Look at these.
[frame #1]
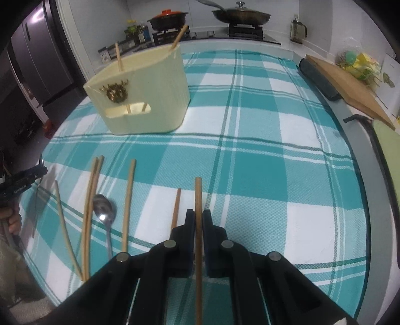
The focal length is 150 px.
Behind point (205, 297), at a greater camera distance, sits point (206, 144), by 104 millimeters.
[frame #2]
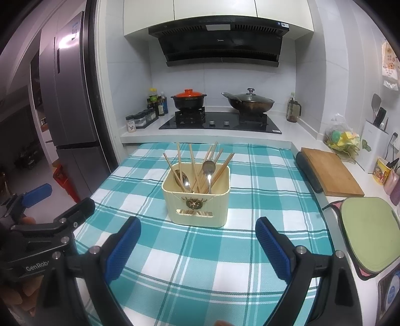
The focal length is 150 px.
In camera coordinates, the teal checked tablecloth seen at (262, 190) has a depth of 491 millimeters.
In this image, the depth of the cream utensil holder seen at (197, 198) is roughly 332 millimeters.
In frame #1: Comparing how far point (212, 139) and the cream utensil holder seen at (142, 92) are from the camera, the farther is point (212, 139).
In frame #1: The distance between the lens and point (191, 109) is 277 millimeters.
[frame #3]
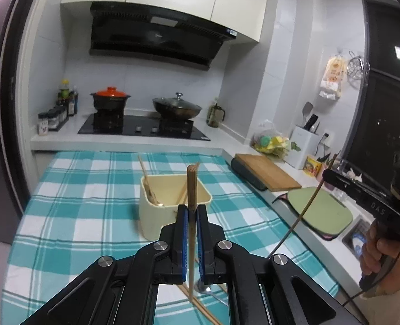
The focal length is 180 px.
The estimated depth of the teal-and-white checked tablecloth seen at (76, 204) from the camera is 422 millimeters.
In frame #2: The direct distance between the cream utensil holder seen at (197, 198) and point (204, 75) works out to 1126 millimeters.
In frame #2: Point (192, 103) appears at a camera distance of 929 millimeters.
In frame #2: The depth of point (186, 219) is 388 millimeters.
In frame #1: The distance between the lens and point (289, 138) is 208 millimeters.
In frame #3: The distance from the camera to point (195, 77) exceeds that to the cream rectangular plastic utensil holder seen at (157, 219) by 924 millimeters.
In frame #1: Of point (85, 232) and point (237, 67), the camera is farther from point (237, 67).
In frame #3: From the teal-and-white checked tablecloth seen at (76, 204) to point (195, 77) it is 1226 millimeters.
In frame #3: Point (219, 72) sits 1345 millimeters from the camera.
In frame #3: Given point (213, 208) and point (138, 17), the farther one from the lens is point (138, 17).
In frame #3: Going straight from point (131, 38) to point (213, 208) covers 1069 millimeters.
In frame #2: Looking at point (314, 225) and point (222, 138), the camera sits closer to point (314, 225).
